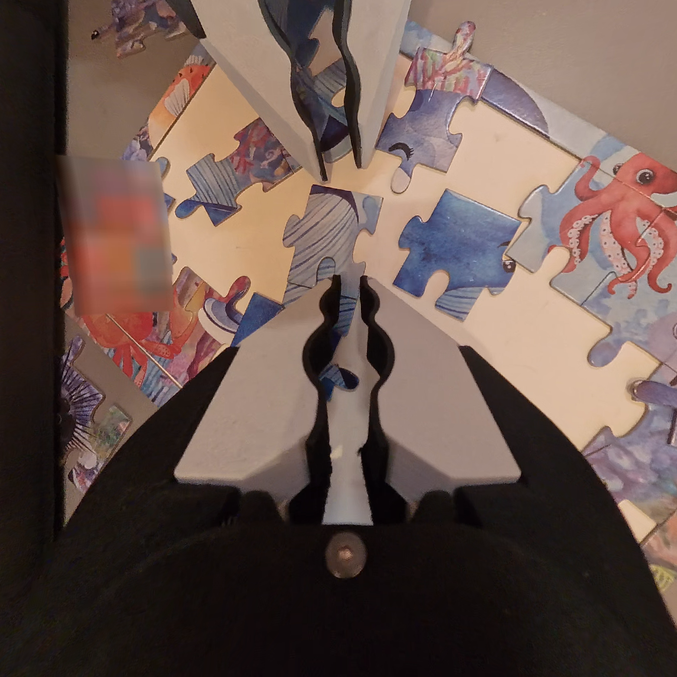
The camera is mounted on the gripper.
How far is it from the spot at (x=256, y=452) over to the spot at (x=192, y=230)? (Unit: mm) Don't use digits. One hundred forty-two millimetres.
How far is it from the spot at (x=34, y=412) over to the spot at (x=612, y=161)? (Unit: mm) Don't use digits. Two hundred eighty-five millimetres.
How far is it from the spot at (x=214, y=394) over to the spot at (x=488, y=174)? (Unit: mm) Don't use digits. One hundred thirty-six millimetres.
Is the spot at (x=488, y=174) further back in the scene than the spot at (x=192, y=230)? No.
